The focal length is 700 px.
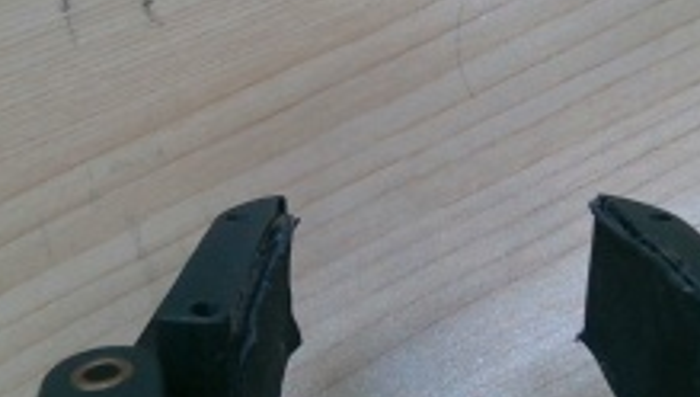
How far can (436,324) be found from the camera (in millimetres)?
135

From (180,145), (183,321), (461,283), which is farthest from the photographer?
(180,145)

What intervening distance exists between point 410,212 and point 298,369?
40mm

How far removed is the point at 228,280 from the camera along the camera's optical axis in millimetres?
80

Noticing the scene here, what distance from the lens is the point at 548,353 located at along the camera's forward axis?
0.426 feet

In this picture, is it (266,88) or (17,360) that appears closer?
(17,360)

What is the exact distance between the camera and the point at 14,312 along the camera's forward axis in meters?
0.147

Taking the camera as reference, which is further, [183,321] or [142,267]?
[142,267]

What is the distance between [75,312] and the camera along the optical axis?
5.73 inches

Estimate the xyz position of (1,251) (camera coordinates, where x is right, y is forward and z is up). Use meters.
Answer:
(-0.077, 0.155, -0.012)

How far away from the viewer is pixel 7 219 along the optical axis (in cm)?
15.9

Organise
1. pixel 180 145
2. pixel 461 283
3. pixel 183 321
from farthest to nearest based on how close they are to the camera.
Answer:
pixel 180 145 > pixel 461 283 > pixel 183 321

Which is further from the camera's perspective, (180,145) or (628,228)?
(180,145)

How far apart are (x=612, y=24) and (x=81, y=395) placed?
0.148m

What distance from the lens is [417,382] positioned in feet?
0.427

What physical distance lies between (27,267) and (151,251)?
28 mm

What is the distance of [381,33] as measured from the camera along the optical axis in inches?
6.86

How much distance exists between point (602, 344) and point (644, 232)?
0.76 inches

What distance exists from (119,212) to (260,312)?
0.084 meters

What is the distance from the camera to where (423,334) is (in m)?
0.135

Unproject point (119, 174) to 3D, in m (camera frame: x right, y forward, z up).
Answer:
(-0.053, 0.162, 0.005)

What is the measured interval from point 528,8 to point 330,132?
6.0 cm

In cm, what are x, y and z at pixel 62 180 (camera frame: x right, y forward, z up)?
(-6.7, 16.3, 0.4)
